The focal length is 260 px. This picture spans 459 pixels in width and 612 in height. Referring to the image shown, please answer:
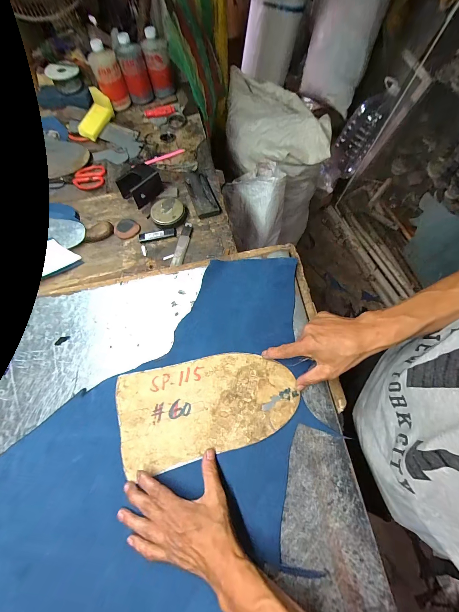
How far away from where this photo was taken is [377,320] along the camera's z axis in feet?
1.18

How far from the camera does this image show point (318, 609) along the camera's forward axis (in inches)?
12.74

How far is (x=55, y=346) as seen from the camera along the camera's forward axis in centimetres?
48.0

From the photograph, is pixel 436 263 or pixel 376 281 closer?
pixel 436 263

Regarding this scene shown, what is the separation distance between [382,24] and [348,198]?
82.5cm

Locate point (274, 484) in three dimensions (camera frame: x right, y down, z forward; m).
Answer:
(0.064, 0.255, 0.376)

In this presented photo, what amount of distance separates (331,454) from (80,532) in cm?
36.9

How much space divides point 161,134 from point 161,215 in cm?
35.4

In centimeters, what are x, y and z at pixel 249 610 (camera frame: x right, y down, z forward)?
(2.0, 30.6, 26.6)

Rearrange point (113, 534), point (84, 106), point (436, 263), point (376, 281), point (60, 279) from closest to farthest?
1. point (113, 534)
2. point (60, 279)
3. point (84, 106)
4. point (436, 263)
5. point (376, 281)

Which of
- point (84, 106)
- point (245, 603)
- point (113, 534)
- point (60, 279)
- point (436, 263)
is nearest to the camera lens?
point (245, 603)

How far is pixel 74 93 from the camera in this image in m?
0.80

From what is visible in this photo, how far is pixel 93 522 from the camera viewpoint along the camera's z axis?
14.58 inches

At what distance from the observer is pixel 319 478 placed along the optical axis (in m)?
0.37

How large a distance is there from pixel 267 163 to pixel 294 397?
0.83 m

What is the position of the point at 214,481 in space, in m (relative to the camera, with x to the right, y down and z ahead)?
(-0.020, 0.238, 0.357)

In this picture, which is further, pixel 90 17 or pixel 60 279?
pixel 90 17

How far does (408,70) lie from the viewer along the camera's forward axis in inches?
46.09

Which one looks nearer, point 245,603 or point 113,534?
point 245,603

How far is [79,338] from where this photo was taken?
1.583ft

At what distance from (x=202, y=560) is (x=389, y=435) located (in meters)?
0.28

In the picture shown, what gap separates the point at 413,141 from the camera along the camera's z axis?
4.333 ft

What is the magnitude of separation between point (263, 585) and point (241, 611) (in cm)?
3.1
